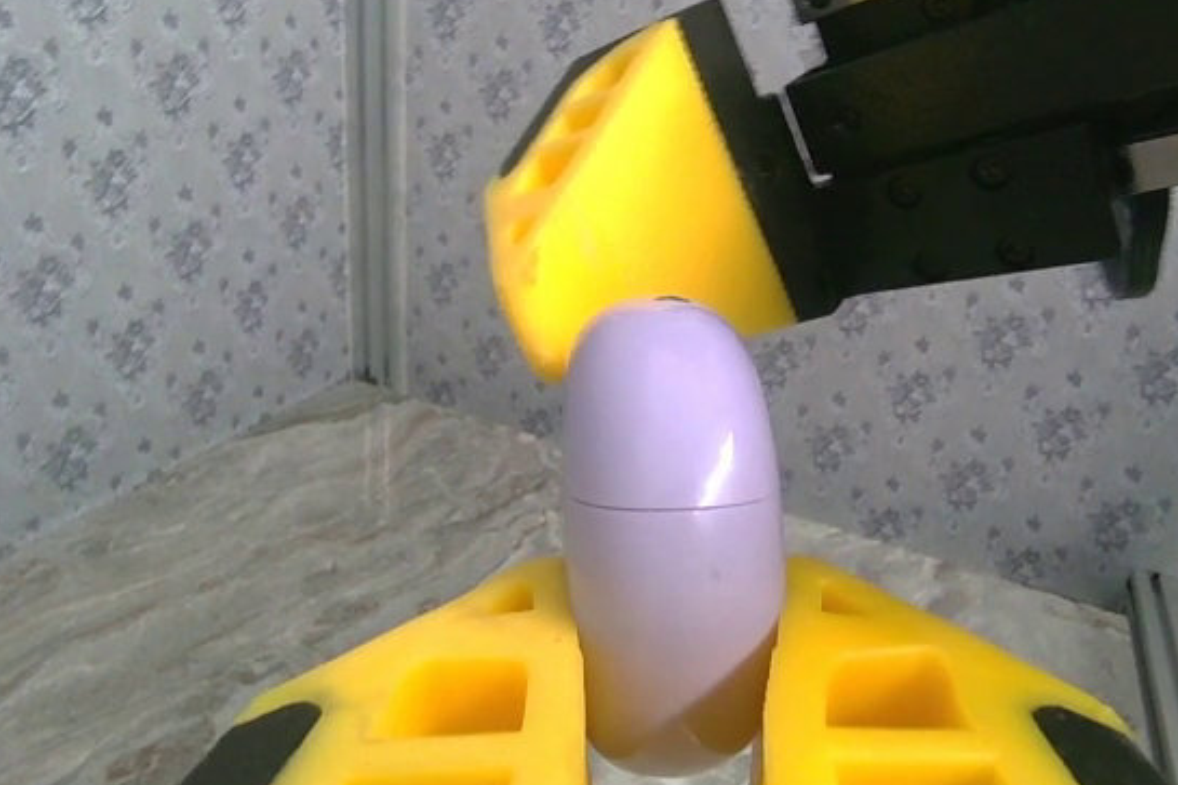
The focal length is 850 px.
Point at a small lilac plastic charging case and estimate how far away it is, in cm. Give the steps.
Position in the image: (675, 520)
Opposite edges: (656, 301), (690, 774)
Span in pixels = √((690 − 656)² + (774 − 301)²) = 474 px
Physical span ≈ 4.3 cm
Distance = focal length × physical span ÷ span in pixels = 850 × 4.3 ÷ 474 = 7.7 cm
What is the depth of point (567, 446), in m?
0.079
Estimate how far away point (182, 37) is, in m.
0.631
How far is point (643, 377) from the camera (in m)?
0.076
